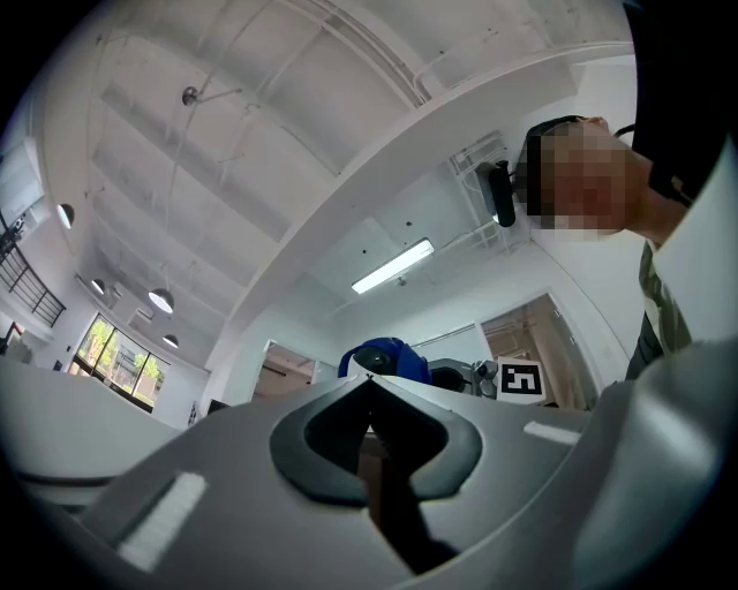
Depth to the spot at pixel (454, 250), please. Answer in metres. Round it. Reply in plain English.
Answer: The z-distance from the camera to the spot at pixel (454, 250) is 2.7 meters.
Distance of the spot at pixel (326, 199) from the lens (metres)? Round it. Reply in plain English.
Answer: The depth of the spot at pixel (326, 199) is 0.8 meters.
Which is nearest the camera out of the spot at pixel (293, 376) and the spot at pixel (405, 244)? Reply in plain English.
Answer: Comparing the spot at pixel (293, 376) with the spot at pixel (405, 244), the nearer to the camera is the spot at pixel (405, 244).
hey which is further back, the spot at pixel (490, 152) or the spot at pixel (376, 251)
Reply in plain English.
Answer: When the spot at pixel (490, 152) and the spot at pixel (376, 251) are compared by camera distance, the farther is the spot at pixel (376, 251).
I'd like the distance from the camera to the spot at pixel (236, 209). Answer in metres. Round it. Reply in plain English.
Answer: Looking through the camera, the spot at pixel (236, 209) is about 2.2 meters away.
